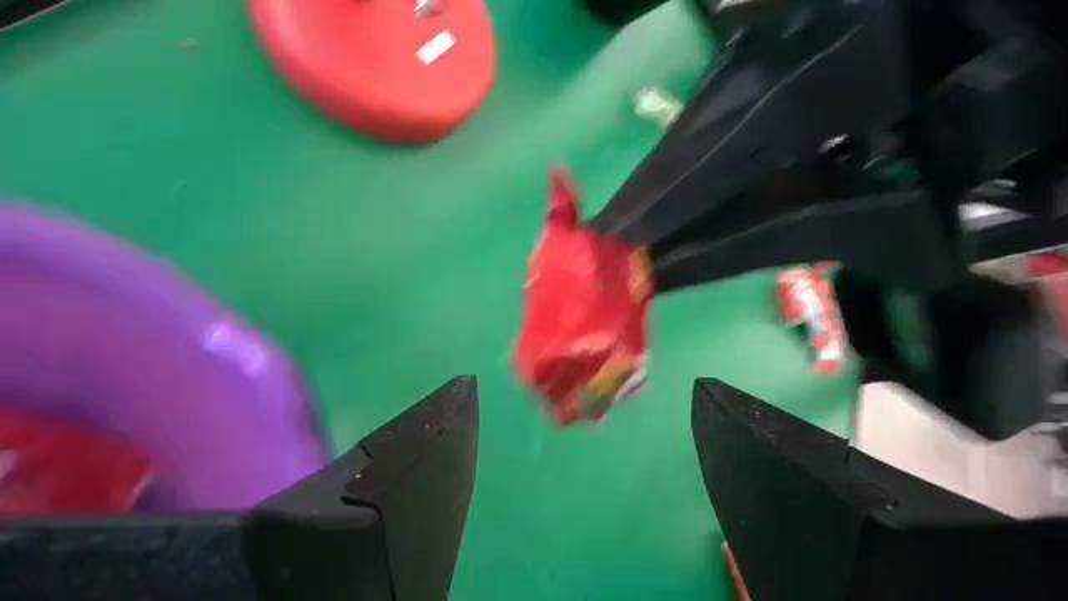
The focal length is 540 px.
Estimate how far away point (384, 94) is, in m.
0.299
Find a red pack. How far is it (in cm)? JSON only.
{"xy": [588, 291], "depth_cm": 11.7}
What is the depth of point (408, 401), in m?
0.296
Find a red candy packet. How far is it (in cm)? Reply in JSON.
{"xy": [72, 473], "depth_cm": 17.7}
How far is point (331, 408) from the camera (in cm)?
26.9
